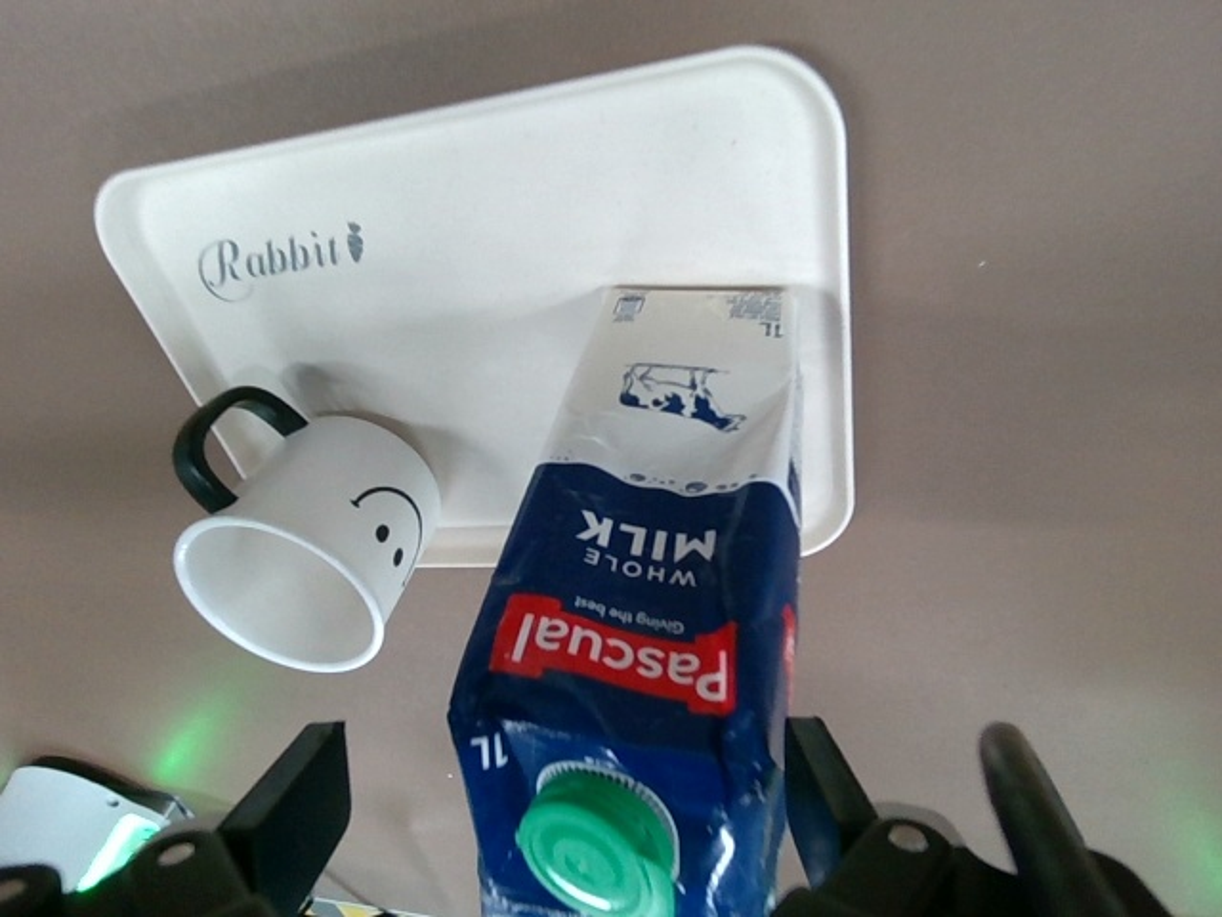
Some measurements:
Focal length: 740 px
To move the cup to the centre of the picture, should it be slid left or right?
Right.
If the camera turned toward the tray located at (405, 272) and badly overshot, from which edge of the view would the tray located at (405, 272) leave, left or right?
Right.
